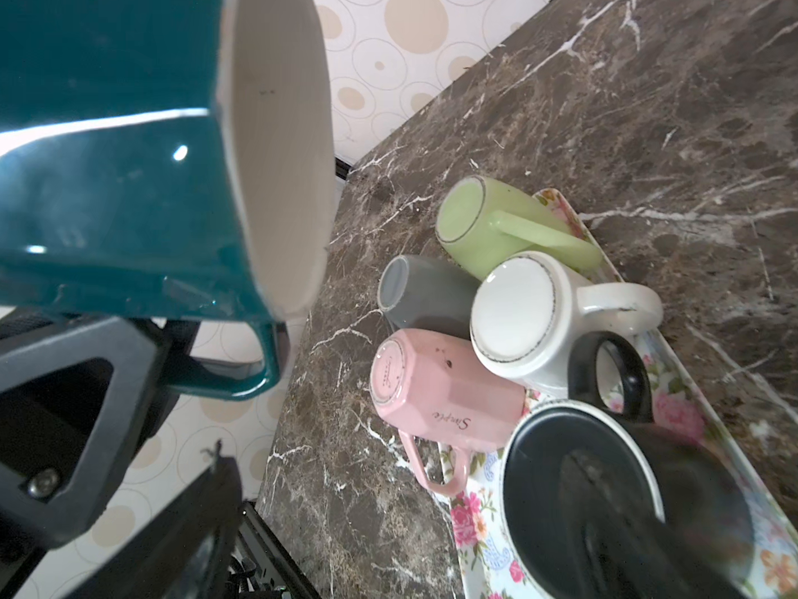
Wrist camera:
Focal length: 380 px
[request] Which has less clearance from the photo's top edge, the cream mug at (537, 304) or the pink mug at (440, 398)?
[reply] The cream mug.
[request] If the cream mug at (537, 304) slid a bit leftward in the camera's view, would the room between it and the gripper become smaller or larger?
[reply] Smaller.
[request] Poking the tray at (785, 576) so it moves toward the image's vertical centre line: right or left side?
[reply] Right.
